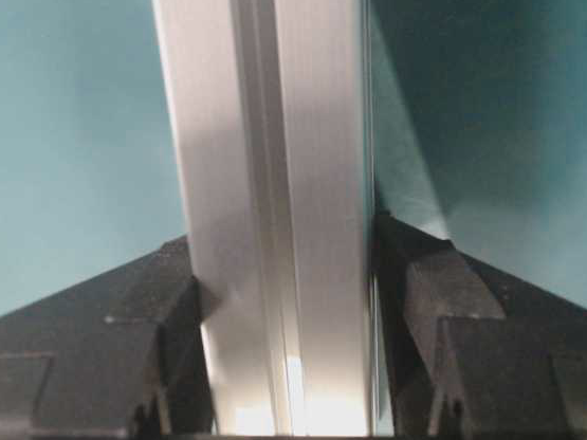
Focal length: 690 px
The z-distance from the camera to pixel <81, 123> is 17 cm.
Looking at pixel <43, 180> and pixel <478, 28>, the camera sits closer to pixel <478, 28>.
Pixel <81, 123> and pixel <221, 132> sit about 8 cm from each other.
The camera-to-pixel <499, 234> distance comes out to 15 cm.
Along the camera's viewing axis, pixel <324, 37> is 10 cm out.
